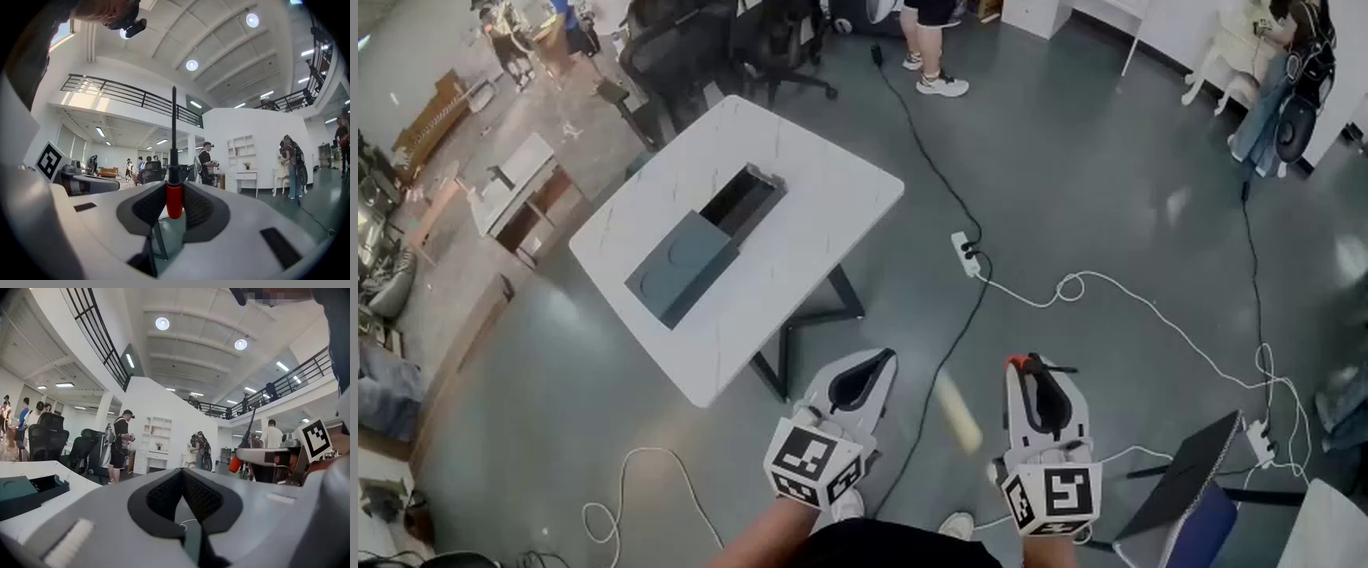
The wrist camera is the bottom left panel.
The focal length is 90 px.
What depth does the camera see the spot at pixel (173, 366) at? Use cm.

I'd estimate 551.8 cm.

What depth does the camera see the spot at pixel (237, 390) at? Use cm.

I'd estimate 579.9 cm.

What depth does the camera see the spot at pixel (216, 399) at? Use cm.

I'd estimate 760.7 cm.

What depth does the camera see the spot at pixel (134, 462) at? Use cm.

I'd estimate 272.5 cm.

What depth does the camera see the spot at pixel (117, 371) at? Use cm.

I'd estimate 278.0 cm.

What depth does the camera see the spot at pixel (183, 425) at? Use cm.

I'd estimate 351.4 cm.

